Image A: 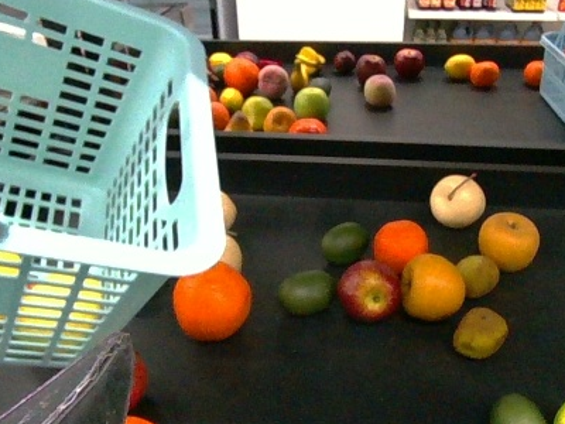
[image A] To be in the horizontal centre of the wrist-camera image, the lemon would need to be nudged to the left.
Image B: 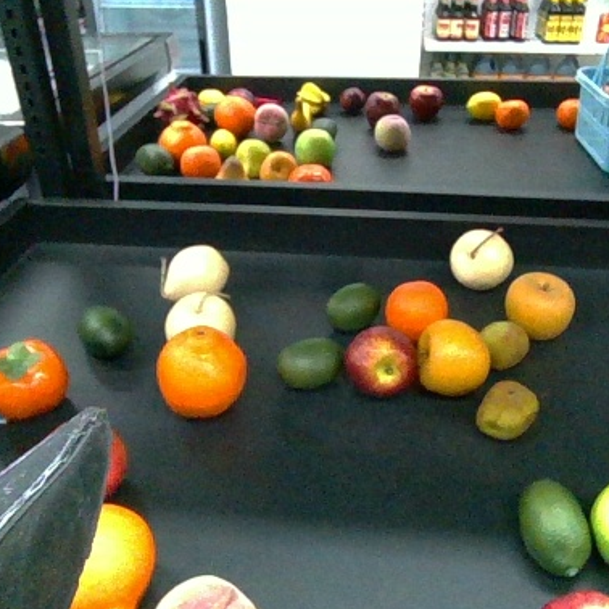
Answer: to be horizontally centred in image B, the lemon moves right.
